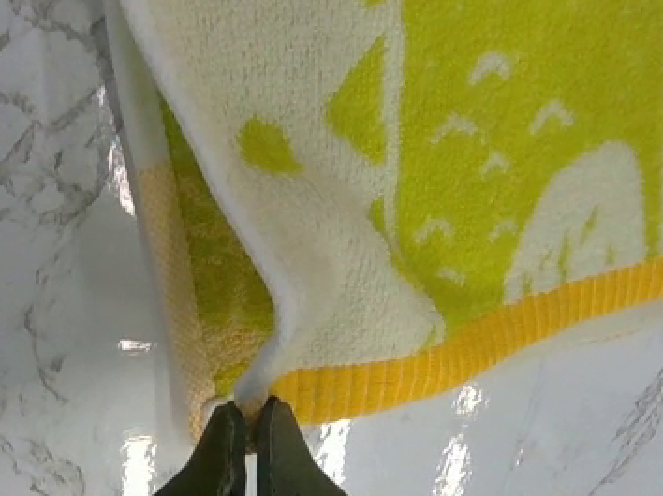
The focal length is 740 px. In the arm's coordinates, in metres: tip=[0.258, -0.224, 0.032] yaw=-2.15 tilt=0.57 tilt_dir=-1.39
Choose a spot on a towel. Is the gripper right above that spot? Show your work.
Towel: at (450, 122)
Spot straight below the gripper: (214, 374)
Gap right in the image ≈ 0.054 m
Gap up in the image ≈ 0.052 m
Image right, in the arm's axes = (cos(yaw), sin(yaw)) = (cos(-2.15), sin(-2.15)) = (-0.547, -0.837)
Image up, in the arm's axes = (-sin(yaw), cos(yaw)) = (0.837, -0.547)
Move = gap right × image right + gap up × image up = 0.054 × (-0.547, -0.837) + 0.052 × (0.837, -0.547) = (0.014, -0.074) m
Goal = tip + move = (0.258, -0.224) + (0.014, -0.074) = (0.272, -0.298) m
Length of the move = √(0.014² + (-0.074)²) = 0.075 m
Lined up (within 0.02 m)? 0.075 ≥ 0.02, so no
